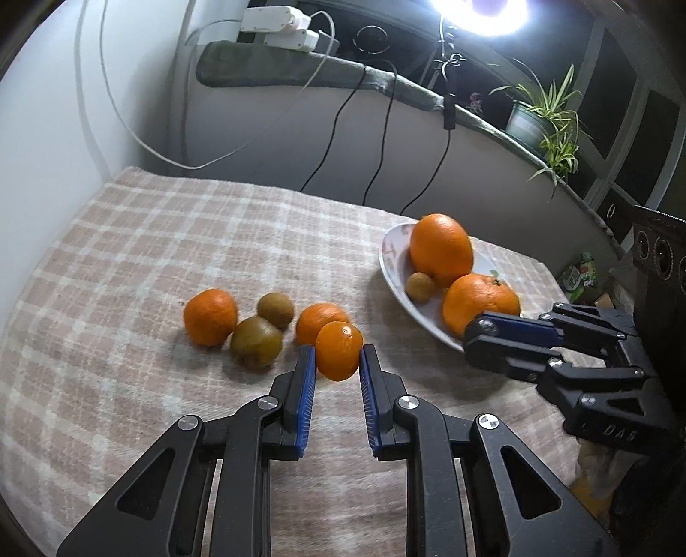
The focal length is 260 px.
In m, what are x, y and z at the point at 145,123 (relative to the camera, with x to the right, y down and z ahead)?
(-0.307, -0.257, 0.274)

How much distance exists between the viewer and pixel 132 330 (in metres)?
0.143

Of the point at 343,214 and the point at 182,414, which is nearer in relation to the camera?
the point at 182,414

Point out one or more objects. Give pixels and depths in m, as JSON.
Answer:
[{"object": "checked cloth", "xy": [172, 239], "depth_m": 0.213}, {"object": "small orange fruit", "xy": [339, 351], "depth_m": 0.115}]

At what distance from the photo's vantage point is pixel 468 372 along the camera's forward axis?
20.7 cm

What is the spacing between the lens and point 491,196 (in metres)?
0.493

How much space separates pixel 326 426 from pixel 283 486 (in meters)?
0.048

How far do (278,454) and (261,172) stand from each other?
477 mm

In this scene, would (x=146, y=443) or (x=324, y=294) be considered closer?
(x=146, y=443)

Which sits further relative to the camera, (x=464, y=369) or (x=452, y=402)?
(x=464, y=369)

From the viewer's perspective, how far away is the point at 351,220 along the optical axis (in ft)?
1.062

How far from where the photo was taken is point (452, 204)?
0.510 m

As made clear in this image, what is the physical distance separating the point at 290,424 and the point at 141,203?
298mm

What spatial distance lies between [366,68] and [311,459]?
500mm

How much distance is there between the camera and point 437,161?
44.1cm

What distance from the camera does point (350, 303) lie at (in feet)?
0.747

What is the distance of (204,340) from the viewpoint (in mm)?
148

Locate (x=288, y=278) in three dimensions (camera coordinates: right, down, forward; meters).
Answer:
(-0.043, -0.006, 0.226)
